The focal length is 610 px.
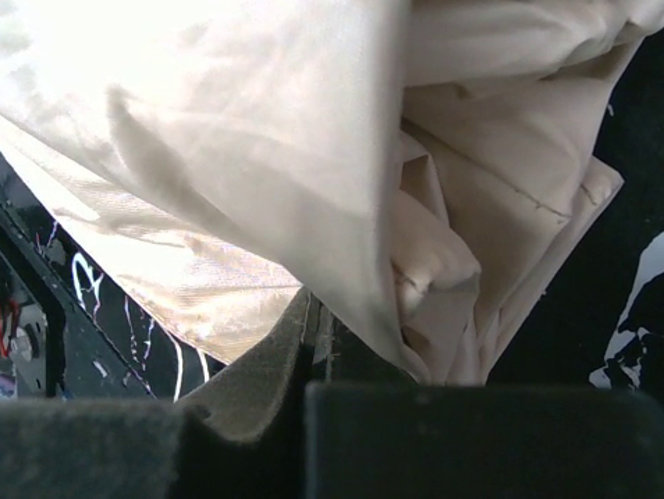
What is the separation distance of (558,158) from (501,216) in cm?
1.4

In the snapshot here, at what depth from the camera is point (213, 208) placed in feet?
0.35

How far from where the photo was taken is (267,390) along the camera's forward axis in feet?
0.28

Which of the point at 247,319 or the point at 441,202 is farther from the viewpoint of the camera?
the point at 247,319

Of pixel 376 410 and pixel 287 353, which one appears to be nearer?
pixel 376 410

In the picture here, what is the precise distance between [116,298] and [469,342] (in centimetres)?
18.1

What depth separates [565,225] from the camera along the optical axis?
101mm

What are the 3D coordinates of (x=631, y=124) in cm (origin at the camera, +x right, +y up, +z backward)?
(4.9, 2.0, -9.6)

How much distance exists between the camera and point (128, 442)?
3.3 centimetres

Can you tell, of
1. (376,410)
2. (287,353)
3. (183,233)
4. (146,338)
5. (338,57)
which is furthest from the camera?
(146,338)

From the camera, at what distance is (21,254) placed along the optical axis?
33.1 cm

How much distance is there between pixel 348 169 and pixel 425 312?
0.03 meters

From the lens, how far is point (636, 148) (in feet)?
0.32

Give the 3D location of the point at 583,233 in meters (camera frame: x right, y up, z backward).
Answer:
(0.045, 0.003, -0.106)

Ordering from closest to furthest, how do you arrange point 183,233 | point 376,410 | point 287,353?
point 376,410 → point 287,353 → point 183,233

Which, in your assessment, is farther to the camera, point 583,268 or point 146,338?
point 146,338

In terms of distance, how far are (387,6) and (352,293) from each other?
0.04m

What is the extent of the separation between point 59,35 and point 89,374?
22.8 centimetres

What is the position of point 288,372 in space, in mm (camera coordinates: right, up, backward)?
(-6, -18, -91)

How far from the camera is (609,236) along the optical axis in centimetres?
10.3

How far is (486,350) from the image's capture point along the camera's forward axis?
115 mm

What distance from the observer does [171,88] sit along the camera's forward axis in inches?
3.83

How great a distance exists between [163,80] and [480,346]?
7.4 centimetres
